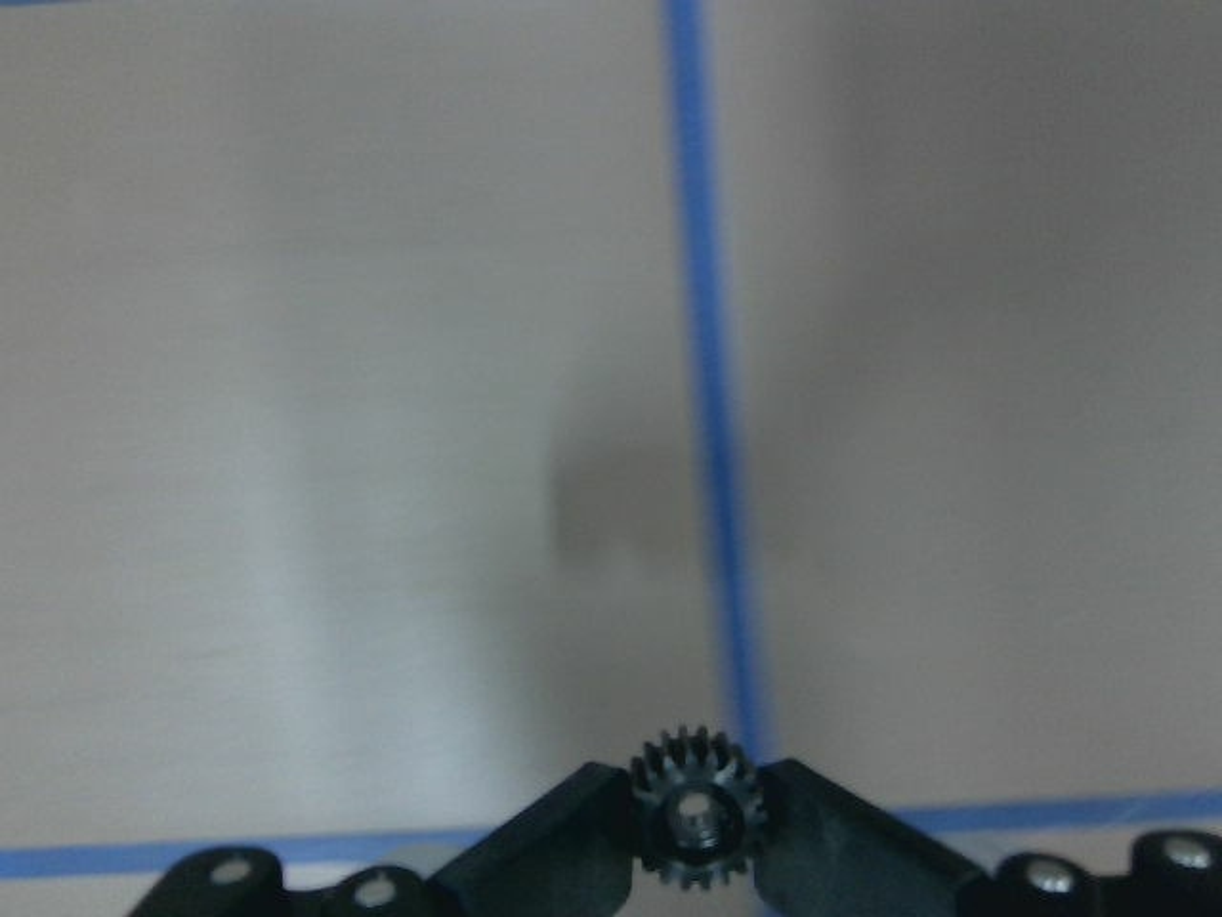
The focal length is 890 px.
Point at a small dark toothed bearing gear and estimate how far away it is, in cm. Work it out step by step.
Pixel: (694, 782)
Endpoints: (638, 815), (761, 799)
Apparent size = sqrt((761 - 638)**2 + (815 - 799)**2) = 124 px
True size ~ 1.9 cm
Depth = focal length * true size / apparent size = 890 * 1.9 / 124 = 13.6 cm
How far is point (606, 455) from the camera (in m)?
0.237
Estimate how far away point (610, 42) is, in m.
0.218
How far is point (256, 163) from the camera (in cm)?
22.5
